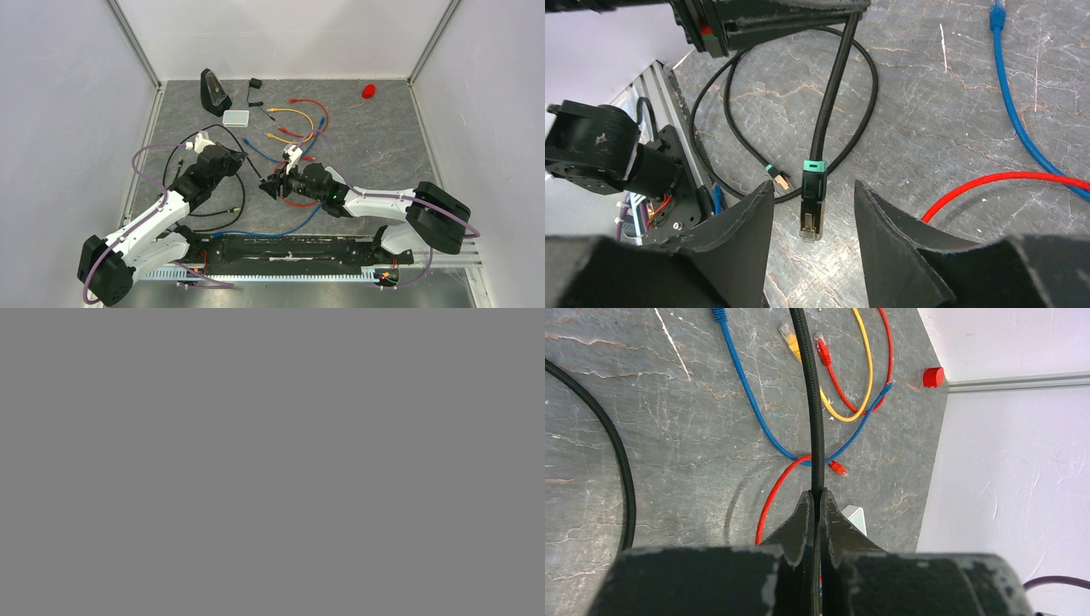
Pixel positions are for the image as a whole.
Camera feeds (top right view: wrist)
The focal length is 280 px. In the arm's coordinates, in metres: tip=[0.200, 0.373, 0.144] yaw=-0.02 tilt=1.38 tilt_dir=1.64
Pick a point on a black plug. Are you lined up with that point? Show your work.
Black plug: pixel (812, 205)
Spot straight below the gripper: (814, 187)
Gap right in the image ≈ 0.002 m
Gap up in the image ≈ -0.013 m
Image right, in the arm's axes = (cos(yaw), sin(yaw)) = (cos(-0.02), sin(-0.02)) = (1.000, -0.020)
Image up, in the arm's axes = (-sin(yaw), cos(yaw)) = (0.020, 1.000)
Move = gap right × image right + gap up × image up = 0.002 × (1.000, -0.020) + (-0.013) × (0.020, 1.000) = (0.002, -0.013) m
Target = tip + move = (0.200, 0.373) + (0.002, -0.013) = (0.202, 0.360) m
Length of the move = √(0.002² + (-0.013)²) = 0.013 m
Lined up (within 0.02 m)? 0.013 < 0.02, so yes
